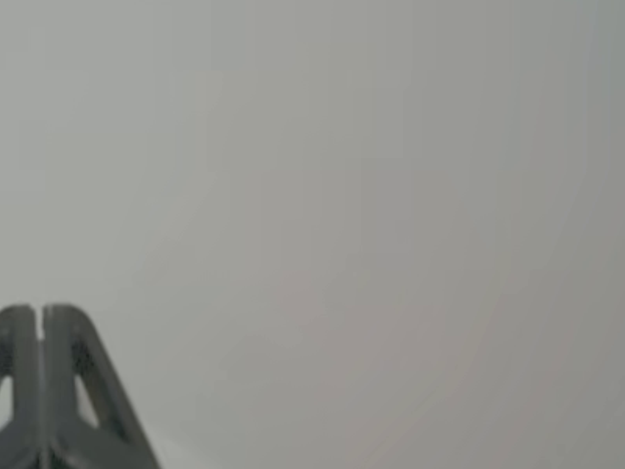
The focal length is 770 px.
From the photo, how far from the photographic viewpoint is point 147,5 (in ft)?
1.112

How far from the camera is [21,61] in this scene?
0.316 meters

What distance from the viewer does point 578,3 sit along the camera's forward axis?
42.2 cm

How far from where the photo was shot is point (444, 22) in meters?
0.400

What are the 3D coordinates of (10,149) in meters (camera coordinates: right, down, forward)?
(-0.128, -0.037, 0.318)

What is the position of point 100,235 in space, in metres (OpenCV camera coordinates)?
(-0.093, 0.001, 0.341)

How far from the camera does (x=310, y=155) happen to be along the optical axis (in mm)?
386

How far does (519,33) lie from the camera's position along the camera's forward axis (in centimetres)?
41.4

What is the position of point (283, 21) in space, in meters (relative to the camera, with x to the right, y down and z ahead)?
(-0.013, -0.098, 0.368)

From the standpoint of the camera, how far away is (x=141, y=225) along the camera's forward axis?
35.1 cm

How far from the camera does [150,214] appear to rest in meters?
0.353

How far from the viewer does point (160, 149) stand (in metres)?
0.350
